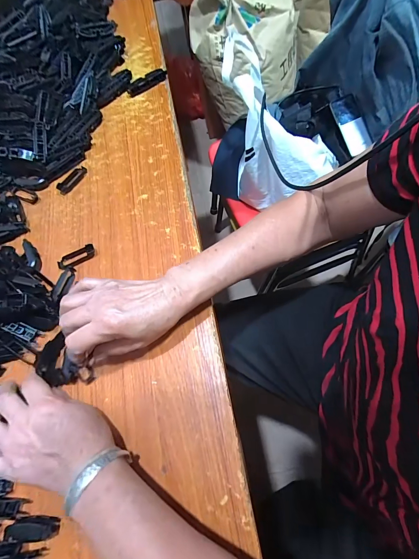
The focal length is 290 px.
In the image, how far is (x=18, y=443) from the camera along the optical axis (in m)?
0.30

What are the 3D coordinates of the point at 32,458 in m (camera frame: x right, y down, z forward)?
(-0.165, 0.170, 0.293)

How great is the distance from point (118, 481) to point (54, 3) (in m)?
0.89

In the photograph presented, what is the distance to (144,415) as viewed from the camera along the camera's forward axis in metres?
0.35

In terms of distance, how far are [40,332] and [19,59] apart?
0.52 m

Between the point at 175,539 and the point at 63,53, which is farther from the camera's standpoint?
the point at 63,53

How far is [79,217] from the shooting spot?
18.66 inches

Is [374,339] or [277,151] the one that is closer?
[374,339]

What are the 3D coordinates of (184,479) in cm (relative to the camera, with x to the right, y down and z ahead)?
(-2.5, 21.5, 31.9)

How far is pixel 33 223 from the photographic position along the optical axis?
484 mm

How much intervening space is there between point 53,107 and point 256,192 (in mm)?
395

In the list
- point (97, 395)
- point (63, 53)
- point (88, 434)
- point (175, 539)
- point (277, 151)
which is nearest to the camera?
point (175, 539)

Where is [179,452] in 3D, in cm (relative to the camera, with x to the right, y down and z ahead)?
(-3.1, 19.3, 32.9)

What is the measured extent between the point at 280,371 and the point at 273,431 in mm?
482

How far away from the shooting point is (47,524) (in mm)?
317

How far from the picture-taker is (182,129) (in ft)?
4.49

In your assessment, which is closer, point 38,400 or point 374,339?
point 374,339

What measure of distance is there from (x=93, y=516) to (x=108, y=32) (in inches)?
30.95

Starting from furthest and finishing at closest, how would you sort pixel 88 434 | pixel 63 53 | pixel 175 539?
pixel 63 53 > pixel 88 434 > pixel 175 539

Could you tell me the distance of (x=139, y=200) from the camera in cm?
46.7

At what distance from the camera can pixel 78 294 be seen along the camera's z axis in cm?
33.8

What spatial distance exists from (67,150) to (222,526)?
566mm

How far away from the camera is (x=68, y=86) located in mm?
557
